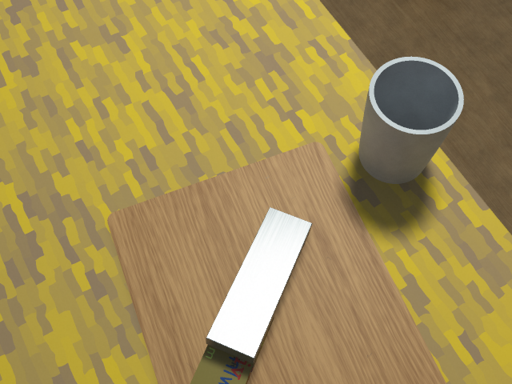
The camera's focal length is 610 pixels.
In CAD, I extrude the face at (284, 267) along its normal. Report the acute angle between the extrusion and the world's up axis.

9 deg

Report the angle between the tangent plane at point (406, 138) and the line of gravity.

1 deg

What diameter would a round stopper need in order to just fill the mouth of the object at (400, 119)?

8 cm

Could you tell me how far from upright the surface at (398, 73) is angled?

2 deg

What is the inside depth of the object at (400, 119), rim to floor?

11 cm

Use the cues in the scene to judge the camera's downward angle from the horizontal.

64 deg

